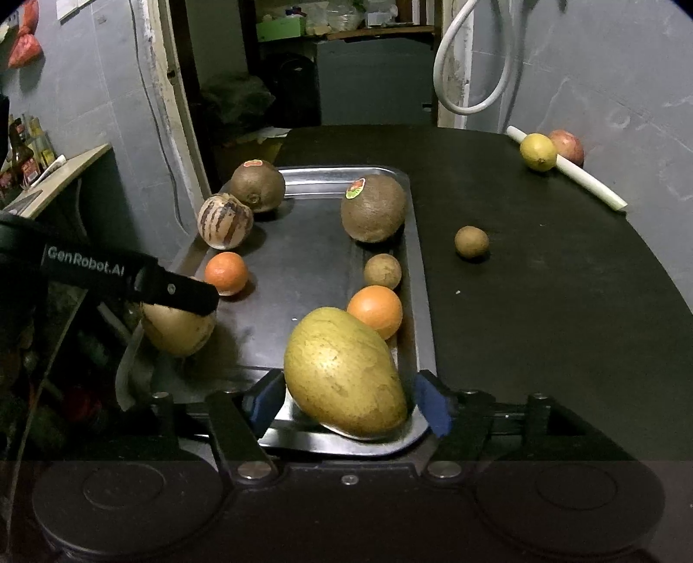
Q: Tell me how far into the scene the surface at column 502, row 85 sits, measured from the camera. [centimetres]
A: 54.3
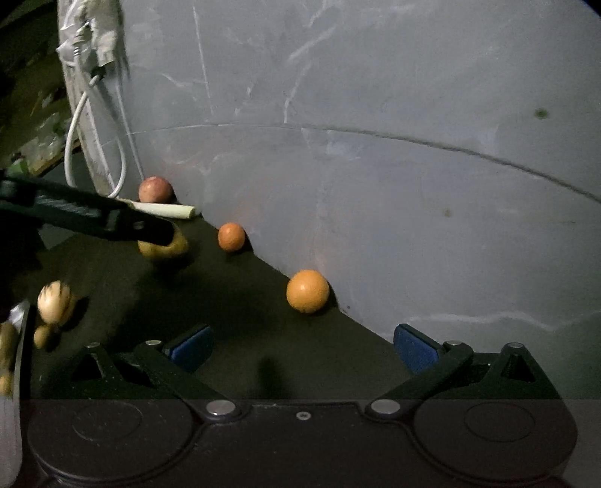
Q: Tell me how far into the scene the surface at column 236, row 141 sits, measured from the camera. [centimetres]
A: 23.9
